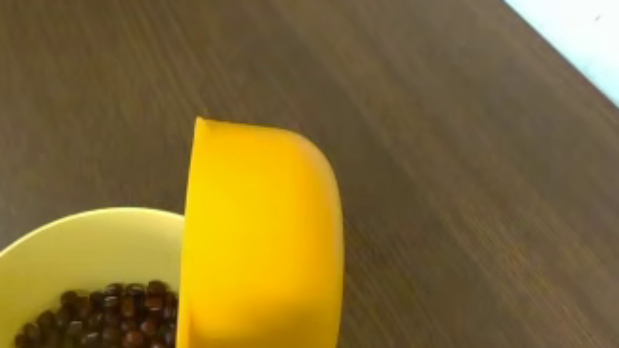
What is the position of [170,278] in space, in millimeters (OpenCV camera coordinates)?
(-55, 42, 241)

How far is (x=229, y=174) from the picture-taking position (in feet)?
0.381

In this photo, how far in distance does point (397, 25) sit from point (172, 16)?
152mm

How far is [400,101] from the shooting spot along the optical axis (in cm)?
39.7

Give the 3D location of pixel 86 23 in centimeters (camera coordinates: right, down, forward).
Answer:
(-14.8, -10.1, 39.6)

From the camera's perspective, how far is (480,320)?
318 millimetres

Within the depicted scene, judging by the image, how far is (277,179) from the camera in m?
0.120

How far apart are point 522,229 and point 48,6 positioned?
1.070 feet

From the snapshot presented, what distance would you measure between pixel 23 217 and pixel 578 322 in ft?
0.927

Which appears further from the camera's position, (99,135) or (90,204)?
(99,135)

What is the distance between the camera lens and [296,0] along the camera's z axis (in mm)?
440

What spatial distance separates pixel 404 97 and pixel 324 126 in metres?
0.057

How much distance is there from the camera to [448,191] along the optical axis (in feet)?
1.185

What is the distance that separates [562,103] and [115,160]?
0.275 metres

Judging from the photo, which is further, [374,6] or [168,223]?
[374,6]

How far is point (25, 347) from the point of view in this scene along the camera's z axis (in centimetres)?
21.8

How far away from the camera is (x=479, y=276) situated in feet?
1.089

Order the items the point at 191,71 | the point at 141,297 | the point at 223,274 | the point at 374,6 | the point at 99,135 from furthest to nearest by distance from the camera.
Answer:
1. the point at 374,6
2. the point at 191,71
3. the point at 99,135
4. the point at 141,297
5. the point at 223,274

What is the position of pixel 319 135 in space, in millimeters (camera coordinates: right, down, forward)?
(4, -22, 370)

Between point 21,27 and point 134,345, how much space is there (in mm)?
260

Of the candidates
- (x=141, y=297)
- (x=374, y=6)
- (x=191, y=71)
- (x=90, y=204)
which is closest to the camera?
(x=141, y=297)

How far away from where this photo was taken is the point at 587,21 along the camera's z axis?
0.416 metres

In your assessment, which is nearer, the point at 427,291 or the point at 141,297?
the point at 141,297
